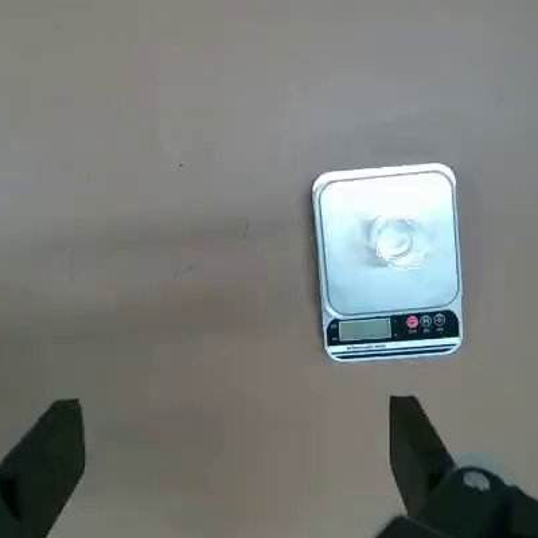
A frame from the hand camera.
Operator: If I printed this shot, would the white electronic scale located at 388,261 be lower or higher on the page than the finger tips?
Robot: higher
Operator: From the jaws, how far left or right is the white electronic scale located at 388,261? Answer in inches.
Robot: 5 in to the right
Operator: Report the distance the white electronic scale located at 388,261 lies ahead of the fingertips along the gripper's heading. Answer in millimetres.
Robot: 374 mm
